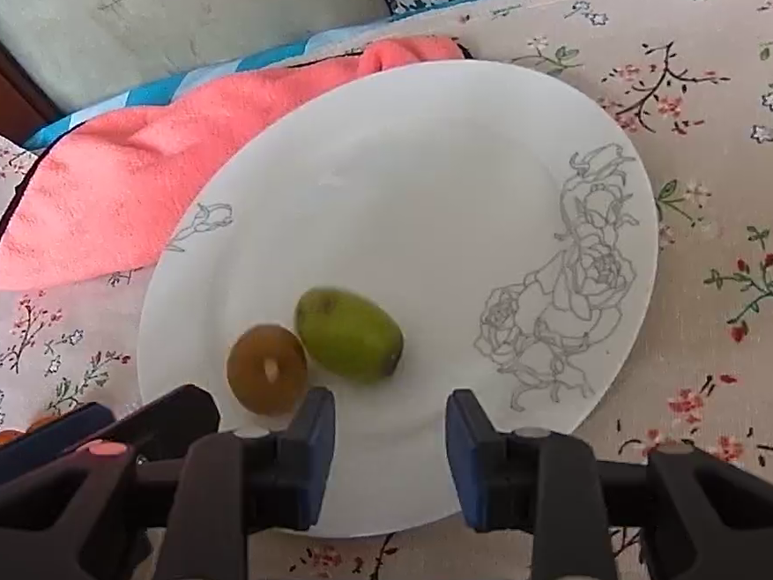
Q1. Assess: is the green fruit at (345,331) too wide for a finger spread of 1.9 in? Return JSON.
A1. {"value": false}

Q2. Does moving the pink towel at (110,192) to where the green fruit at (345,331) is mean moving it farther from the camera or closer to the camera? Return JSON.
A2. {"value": "closer"}

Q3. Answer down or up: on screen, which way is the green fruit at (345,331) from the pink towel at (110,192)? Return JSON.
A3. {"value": "down"}

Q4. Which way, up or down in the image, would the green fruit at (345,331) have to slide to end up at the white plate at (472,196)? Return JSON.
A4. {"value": "up"}

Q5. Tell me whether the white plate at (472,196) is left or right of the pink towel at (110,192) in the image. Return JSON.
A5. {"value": "right"}

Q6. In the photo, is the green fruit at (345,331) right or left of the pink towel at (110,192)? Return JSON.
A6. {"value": "right"}

